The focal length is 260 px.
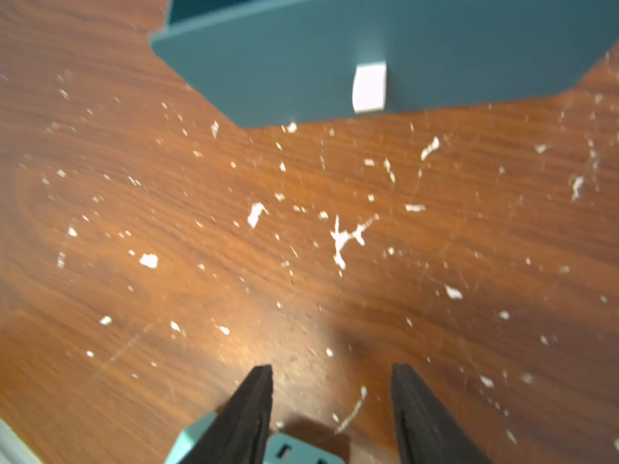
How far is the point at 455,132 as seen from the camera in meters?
0.139

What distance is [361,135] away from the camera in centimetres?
15.4

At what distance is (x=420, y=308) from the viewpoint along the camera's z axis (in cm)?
12.8

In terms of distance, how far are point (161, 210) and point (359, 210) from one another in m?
0.140

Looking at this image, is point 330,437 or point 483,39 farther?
point 330,437

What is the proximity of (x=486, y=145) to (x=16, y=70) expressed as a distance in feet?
1.433

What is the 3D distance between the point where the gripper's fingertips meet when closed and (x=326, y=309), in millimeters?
49

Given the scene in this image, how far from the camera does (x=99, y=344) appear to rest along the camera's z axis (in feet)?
0.599

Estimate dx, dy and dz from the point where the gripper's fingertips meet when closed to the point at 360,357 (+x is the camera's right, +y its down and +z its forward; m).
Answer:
(0.019, 0.008, 0.038)

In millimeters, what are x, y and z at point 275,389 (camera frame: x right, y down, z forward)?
(-18, 80, 141)

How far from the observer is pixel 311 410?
0.134m

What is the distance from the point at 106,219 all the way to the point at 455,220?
0.787 feet

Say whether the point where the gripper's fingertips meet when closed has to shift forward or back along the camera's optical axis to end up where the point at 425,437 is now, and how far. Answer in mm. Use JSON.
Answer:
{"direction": "back", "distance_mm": 24}

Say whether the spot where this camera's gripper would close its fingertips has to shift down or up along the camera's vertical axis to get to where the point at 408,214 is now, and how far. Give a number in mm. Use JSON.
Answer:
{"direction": "up", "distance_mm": 60}

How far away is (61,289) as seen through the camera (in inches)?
7.99

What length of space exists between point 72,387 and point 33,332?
0.059 m

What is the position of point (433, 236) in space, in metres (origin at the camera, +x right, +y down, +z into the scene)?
(0.064, 0.002, 0.132)

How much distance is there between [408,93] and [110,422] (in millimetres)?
255

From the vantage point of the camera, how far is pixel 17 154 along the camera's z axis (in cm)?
25.1

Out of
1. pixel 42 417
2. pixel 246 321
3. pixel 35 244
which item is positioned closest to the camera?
pixel 246 321

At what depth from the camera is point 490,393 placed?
0.114m

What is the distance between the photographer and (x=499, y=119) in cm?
13.3

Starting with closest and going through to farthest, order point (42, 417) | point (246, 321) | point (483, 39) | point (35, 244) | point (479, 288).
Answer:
point (483, 39) < point (479, 288) < point (246, 321) < point (42, 417) < point (35, 244)

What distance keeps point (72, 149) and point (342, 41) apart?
0.249m

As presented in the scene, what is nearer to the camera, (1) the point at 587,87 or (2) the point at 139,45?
(1) the point at 587,87

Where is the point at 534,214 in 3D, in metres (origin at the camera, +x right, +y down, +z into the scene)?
(0.108, -0.008, 0.121)
